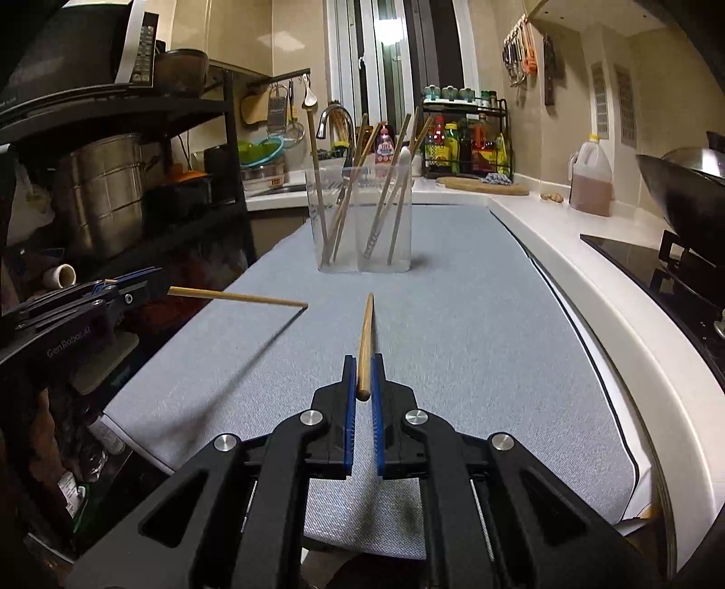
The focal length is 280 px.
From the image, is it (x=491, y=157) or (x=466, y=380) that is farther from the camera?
(x=491, y=157)

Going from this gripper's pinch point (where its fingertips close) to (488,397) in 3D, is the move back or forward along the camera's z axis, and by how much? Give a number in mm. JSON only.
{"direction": "forward", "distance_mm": 64}

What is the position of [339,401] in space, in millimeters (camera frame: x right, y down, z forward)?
(-7, 33, 83)

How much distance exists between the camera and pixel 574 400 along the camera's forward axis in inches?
6.65

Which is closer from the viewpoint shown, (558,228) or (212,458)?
(212,458)

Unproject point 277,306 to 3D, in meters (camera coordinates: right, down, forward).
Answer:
(-0.105, 0.012, 0.336)

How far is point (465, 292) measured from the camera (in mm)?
338

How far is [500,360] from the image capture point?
226 millimetres

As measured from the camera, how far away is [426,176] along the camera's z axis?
1116mm

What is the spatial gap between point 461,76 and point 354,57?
588 millimetres

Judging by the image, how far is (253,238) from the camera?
0.952 meters

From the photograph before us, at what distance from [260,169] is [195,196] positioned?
0.579 m

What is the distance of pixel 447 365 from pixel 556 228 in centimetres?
39.6

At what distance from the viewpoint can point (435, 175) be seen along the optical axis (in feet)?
3.595

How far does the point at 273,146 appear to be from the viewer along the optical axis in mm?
1151

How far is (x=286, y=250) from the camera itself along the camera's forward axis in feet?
1.726

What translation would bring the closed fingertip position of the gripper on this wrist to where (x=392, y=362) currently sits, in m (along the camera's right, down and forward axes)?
(0.025, 0.021, 0.111)

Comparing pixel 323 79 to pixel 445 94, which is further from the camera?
pixel 323 79

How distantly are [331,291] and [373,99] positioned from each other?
134.1 centimetres

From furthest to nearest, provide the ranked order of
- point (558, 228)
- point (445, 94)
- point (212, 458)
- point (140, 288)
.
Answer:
1. point (445, 94)
2. point (558, 228)
3. point (140, 288)
4. point (212, 458)

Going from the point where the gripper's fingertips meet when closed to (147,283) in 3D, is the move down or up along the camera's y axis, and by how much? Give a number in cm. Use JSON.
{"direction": "up", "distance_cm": 4.5}

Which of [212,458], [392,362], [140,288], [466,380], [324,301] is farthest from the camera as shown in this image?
[324,301]

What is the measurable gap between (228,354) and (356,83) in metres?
1.530

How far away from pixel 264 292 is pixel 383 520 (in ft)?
1.060

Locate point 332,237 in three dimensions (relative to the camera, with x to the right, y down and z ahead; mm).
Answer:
(-43, -87, 398)

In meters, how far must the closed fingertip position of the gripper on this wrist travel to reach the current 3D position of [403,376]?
0.105

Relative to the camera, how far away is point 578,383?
0.183 meters
